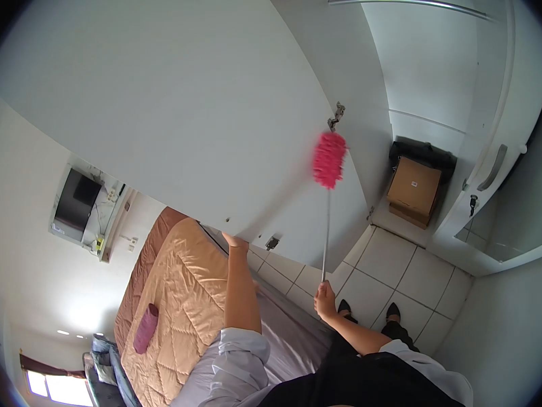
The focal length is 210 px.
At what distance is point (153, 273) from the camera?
1222 millimetres

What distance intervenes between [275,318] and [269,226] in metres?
0.504

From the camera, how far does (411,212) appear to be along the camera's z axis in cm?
88.1

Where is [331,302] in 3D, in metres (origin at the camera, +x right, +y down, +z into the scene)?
(0.159, 0.266, 0.494)

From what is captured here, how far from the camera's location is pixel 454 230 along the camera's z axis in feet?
1.705

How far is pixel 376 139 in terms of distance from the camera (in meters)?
0.781

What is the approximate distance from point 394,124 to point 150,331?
1.910 meters

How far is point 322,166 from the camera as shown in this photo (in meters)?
0.497

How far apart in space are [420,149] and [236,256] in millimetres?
999

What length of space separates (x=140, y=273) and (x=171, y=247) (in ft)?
1.876

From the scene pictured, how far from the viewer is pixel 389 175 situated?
106.9 cm

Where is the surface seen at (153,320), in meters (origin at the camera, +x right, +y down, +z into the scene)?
(-0.753, 0.739, 1.015)

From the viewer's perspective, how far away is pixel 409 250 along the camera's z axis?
1031mm

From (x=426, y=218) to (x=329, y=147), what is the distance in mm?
773

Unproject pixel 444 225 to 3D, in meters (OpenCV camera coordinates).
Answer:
(0.625, 0.078, 0.555)

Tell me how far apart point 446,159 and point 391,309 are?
2.869 ft

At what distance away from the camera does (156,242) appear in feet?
4.501

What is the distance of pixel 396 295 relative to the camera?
974 millimetres
